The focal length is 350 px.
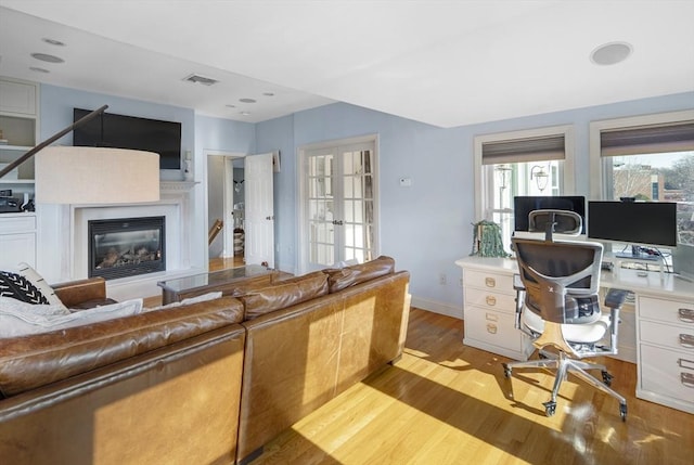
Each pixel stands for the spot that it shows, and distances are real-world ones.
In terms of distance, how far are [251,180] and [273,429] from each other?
5025 mm

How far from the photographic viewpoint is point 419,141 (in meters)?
4.15

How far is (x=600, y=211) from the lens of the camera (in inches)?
107

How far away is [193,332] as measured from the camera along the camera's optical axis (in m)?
1.50

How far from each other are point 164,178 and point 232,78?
2.00 meters

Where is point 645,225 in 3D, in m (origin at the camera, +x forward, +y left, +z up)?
(2.45, -2.07, 0.05)

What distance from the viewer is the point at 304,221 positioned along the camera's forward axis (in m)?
5.63

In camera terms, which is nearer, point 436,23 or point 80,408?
point 80,408

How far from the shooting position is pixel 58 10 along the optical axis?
4.98 feet

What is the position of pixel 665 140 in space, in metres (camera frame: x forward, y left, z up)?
(2.68, -2.41, 0.70)

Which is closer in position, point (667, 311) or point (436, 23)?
point (436, 23)

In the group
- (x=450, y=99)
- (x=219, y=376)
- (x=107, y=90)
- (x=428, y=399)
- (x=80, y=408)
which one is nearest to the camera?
(x=80, y=408)

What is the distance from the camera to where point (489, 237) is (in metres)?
3.38

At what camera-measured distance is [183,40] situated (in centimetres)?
185

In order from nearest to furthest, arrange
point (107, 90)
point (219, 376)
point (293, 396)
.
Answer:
point (219, 376), point (293, 396), point (107, 90)

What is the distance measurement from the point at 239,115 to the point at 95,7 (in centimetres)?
445

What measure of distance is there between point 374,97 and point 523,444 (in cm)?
248

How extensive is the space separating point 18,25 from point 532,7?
144 inches

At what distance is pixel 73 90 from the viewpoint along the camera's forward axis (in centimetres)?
433

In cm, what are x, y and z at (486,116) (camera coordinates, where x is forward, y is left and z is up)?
(336, -132, 110)

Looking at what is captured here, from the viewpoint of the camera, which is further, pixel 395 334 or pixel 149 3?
pixel 395 334

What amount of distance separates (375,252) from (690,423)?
3.24 meters

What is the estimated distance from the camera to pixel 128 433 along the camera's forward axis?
126 cm
